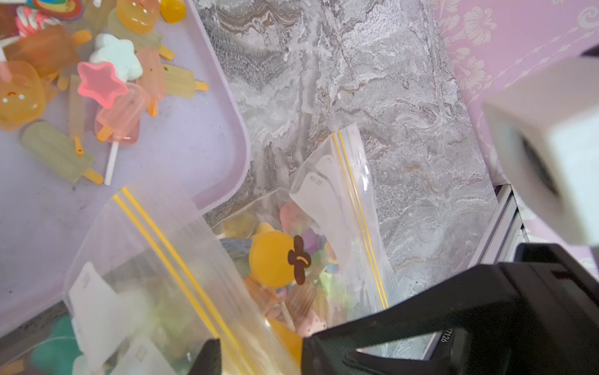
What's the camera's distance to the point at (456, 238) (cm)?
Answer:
38.6 centimeters
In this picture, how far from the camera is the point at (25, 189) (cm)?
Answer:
11.3 centimeters
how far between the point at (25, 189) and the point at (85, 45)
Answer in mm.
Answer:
67 millimeters
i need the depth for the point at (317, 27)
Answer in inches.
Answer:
10.4 inches
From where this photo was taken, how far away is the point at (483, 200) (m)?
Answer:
0.461 meters
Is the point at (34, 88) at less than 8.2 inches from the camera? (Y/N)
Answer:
Y
